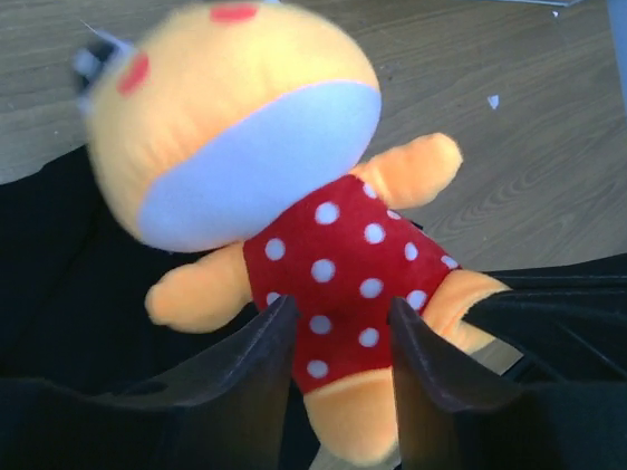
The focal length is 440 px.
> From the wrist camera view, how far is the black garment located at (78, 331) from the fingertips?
198mm
